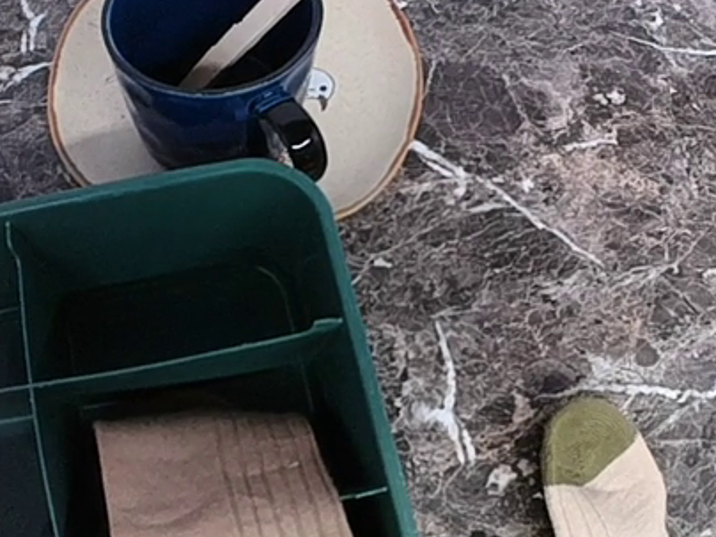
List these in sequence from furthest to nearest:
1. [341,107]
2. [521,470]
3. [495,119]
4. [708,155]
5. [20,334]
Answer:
[708,155], [495,119], [341,107], [521,470], [20,334]

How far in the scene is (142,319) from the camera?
269mm

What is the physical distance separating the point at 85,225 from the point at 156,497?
0.10m

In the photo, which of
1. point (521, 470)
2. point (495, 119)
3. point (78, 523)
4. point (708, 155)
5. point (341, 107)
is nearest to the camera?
point (78, 523)

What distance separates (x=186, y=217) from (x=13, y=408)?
0.368ft

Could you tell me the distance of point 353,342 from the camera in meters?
0.20

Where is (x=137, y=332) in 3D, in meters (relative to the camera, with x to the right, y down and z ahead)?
(-0.101, 0.030, 0.266)

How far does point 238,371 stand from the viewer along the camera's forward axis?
0.802ft

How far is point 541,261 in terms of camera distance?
32.0 cm

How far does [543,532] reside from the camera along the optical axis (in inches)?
10.69

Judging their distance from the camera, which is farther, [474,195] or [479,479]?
[474,195]

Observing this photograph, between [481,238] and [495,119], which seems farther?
[495,119]

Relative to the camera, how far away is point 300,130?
0.719ft

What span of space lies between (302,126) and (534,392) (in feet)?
0.57

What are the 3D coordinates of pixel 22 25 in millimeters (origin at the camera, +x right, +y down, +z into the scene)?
(-205, -148, 313)

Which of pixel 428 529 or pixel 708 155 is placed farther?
pixel 708 155

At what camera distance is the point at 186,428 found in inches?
8.38

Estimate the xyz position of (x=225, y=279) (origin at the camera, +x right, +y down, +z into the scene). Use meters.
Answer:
(-0.062, 0.005, 0.282)

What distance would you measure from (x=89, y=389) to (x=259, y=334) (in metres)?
0.09

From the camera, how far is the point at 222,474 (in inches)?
7.89

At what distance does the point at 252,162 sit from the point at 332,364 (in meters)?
0.08

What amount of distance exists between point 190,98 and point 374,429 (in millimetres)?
132

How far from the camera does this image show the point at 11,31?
0.31 meters
